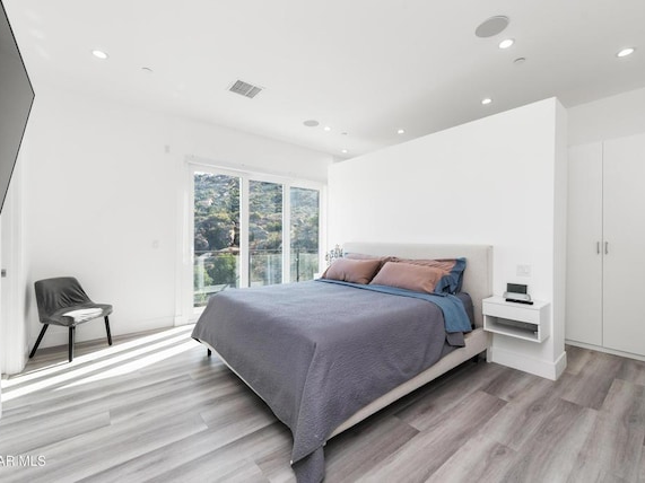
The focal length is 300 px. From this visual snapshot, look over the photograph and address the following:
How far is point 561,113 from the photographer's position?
269 centimetres

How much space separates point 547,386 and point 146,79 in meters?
4.60

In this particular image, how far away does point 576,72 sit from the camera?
287 cm

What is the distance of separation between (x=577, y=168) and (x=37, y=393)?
531 cm

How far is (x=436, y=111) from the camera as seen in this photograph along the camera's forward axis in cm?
375

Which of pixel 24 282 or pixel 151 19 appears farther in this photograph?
pixel 24 282

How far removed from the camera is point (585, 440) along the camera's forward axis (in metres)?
1.75

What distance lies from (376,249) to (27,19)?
3.82 m

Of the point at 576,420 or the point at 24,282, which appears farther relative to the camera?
the point at 24,282

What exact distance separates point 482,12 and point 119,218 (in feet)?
13.5

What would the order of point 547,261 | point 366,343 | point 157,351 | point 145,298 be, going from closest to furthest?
point 366,343 < point 547,261 < point 157,351 < point 145,298

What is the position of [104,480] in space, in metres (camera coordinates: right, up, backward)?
(-1.07, -1.17, -1.49)

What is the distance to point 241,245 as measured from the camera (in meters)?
4.60

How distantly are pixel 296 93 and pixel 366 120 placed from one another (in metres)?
1.15

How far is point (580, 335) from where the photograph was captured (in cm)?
318

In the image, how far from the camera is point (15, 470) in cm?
156

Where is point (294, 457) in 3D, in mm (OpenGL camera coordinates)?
(-134, -1033, -1438)

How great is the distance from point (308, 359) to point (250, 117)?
340cm

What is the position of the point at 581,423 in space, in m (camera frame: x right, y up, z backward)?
(1.66, -1.17, -1.91)

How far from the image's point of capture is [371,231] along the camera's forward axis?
14.2ft

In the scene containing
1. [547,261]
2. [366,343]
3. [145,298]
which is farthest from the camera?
[145,298]

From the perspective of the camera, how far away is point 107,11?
2.13m

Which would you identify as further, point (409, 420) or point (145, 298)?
point (145, 298)
